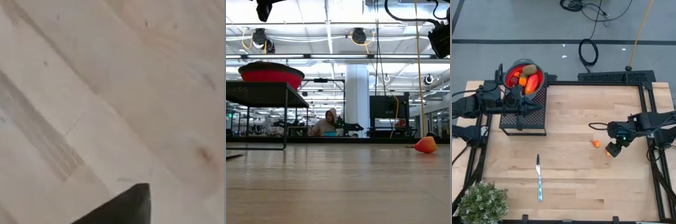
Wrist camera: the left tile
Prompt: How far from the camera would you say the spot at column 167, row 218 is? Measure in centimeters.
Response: 24.3 centimeters

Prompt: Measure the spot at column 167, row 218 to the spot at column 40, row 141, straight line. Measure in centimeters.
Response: 11.0 centimeters

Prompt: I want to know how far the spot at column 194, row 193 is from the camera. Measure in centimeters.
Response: 22.8 centimeters

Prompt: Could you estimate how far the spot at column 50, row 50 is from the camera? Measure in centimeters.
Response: 26.6 centimeters

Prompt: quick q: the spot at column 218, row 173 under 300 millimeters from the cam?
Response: yes

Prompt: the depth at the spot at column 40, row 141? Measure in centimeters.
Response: 28.9 centimeters

